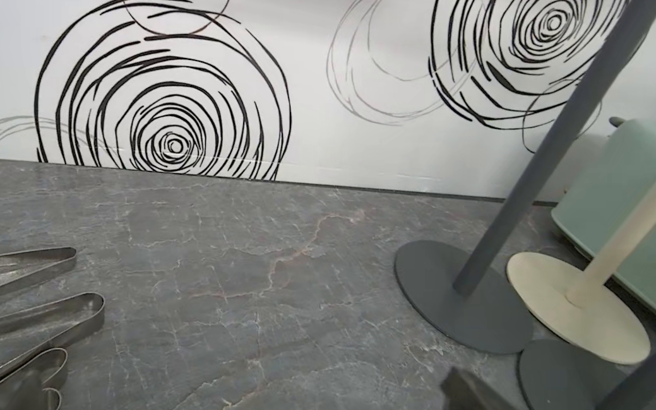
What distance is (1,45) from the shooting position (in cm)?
37.4

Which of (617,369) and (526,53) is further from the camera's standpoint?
(526,53)

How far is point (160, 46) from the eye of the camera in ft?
1.437

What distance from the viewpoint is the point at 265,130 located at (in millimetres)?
546

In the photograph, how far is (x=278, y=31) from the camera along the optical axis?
1.561 feet

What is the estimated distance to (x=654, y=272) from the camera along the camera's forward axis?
56.2 centimetres

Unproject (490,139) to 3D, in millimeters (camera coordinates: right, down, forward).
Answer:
(228, -95, 677)

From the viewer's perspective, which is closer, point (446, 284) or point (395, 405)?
point (395, 405)

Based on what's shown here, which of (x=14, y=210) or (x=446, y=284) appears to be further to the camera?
(x=446, y=284)

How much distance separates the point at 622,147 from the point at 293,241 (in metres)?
0.409

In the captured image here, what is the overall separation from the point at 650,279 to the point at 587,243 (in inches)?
2.67

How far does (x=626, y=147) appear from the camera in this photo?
58.1cm

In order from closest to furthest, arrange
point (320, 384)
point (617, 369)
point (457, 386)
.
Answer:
point (457, 386) < point (320, 384) < point (617, 369)

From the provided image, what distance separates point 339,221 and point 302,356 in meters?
0.191

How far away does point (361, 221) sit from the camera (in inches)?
21.50

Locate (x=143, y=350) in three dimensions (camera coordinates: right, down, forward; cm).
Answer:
(-14.3, 10.5, 31.9)

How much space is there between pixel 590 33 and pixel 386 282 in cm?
43.0

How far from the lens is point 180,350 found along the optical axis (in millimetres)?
330

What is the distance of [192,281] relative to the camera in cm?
38.5

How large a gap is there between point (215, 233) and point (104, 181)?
0.140m

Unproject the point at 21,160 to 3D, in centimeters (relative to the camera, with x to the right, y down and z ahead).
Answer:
(-34.4, -4.4, 41.5)

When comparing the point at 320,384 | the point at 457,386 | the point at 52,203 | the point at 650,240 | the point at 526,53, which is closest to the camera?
the point at 457,386

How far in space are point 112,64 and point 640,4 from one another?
1.534 feet
